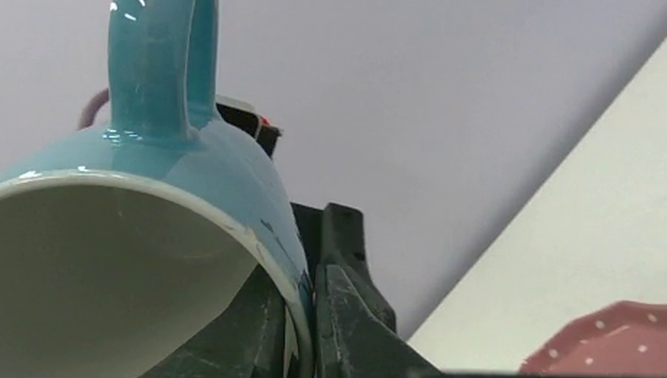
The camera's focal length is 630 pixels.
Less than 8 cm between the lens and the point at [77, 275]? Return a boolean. False
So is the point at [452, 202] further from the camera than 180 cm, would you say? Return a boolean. False
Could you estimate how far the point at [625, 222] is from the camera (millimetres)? 658 mm.
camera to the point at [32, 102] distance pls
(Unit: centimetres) 67.1 cm.
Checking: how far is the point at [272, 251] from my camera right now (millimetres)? 119 mm.
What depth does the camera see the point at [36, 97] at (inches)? 26.4 in.
